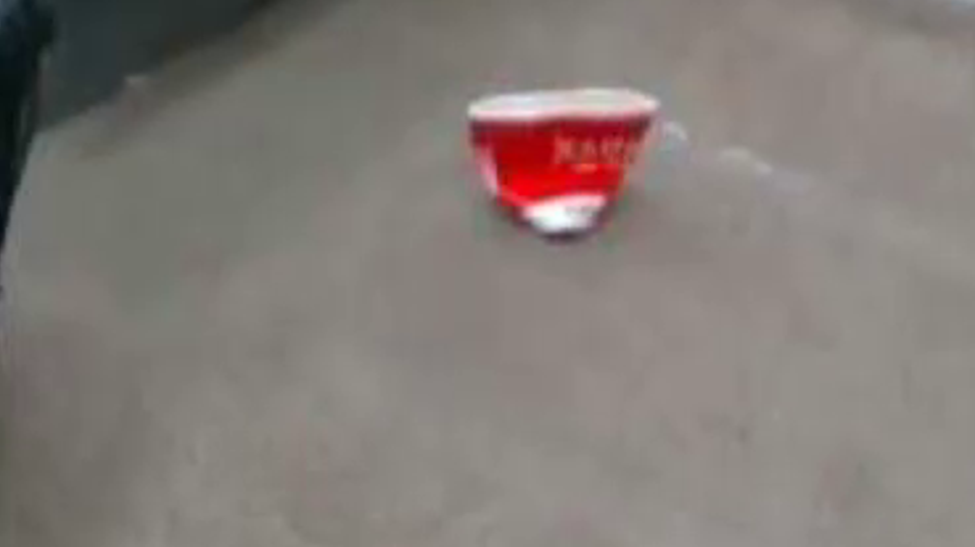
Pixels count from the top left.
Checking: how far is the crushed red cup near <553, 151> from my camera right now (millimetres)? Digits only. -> 1090
